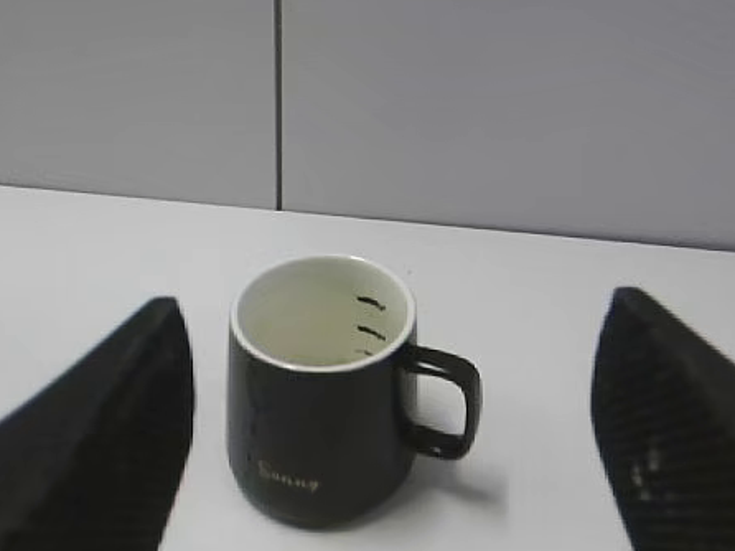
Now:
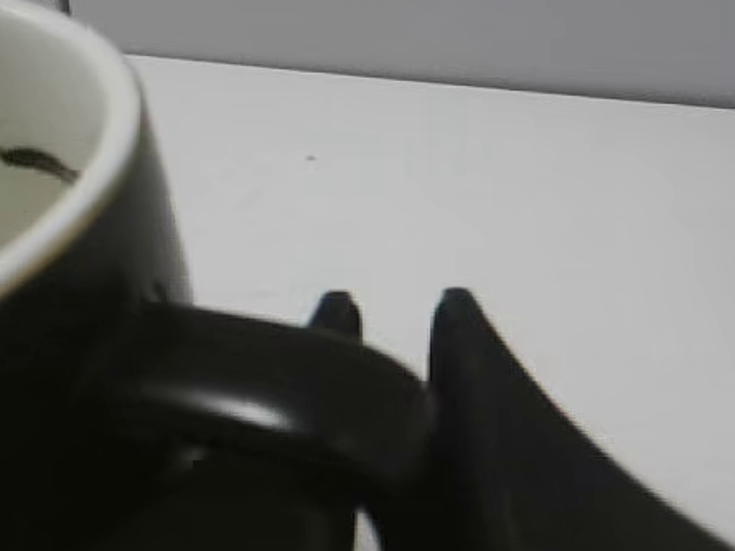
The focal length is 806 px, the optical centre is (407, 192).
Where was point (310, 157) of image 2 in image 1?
[412, 277]
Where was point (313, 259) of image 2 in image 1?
[423, 324]
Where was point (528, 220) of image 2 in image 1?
[509, 305]
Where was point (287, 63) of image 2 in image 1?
[388, 222]
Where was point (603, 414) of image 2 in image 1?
[536, 380]
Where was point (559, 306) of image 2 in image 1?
[521, 341]
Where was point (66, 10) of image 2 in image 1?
[278, 198]
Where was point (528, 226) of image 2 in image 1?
[509, 308]
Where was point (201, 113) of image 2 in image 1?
[358, 255]
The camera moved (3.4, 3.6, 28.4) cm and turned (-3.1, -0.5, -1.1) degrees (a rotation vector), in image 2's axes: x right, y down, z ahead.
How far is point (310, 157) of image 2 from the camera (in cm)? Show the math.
In image 1: (412, 277)
Lens distortion: small
Corrected for the turn = (412, 277) rotated by (3.1, 0.5, 1.1) degrees = (418, 233)
Shift in x = 418 − 310 = 108 px
Pixels from centre = 418 − 407 = 11 px
Depth = (focal length × move right − pixels from centre × move ahead) / shift = (806 × 3.4 − 11 × 28.4) / 108 = (2740.4 − 312.4) / 108 = 2428 / 108 = 22.5 cm
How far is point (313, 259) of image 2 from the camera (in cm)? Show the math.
In image 1: (423, 324)
Lens distortion: small
Corrected for the turn = (423, 324) rotated by (3.1, 0.5, 1.1) degrees = (428, 280)
Shift in x = 428 − 313 = 115 px
Pixels from centre = 428 − 407 = 21 px
Depth = (focal length × move right − pixels from centre × move ahead) / shift = (806 × 3.4 − 21 × 28.4) / 115 = (2740.4 − 596.4) / 115 = 2144 / 115 = 18.6 cm
